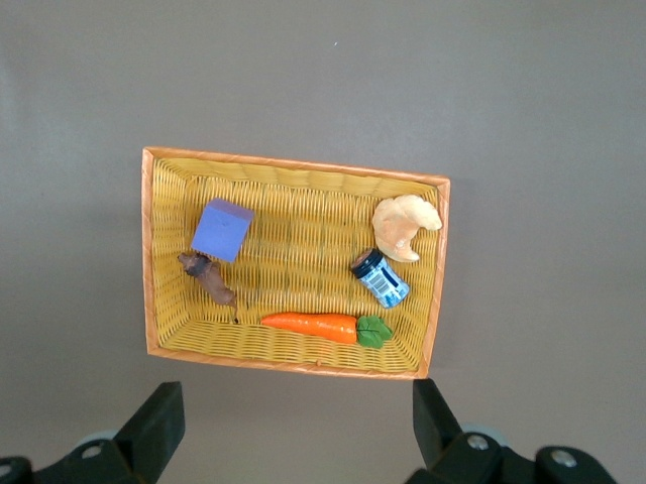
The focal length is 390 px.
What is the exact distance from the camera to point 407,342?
0.57 m

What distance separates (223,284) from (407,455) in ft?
1.34

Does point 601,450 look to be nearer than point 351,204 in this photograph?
No

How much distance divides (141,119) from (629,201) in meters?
0.71

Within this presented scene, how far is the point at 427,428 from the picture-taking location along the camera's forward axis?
0.417 ft

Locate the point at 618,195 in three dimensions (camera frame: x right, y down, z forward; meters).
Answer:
(0.425, -0.071, 0.561)

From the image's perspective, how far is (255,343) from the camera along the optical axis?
0.56m

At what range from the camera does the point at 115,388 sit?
2.012ft

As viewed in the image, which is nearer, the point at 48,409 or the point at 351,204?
the point at 351,204

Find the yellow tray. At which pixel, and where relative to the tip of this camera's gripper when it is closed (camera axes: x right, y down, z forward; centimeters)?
(148, 252), offset (-21.8, -4.8, 34.1)

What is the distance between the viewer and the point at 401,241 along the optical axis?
1.710 feet

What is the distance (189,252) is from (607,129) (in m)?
0.62

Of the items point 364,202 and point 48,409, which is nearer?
point 364,202

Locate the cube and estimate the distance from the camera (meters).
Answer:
(223, 231), 0.504 meters

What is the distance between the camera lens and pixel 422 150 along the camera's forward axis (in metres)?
0.55

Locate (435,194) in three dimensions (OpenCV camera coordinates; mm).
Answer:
(143, -65, 508)

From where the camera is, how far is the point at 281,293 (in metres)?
0.58

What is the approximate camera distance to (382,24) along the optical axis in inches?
20.63

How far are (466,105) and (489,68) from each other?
0.06m
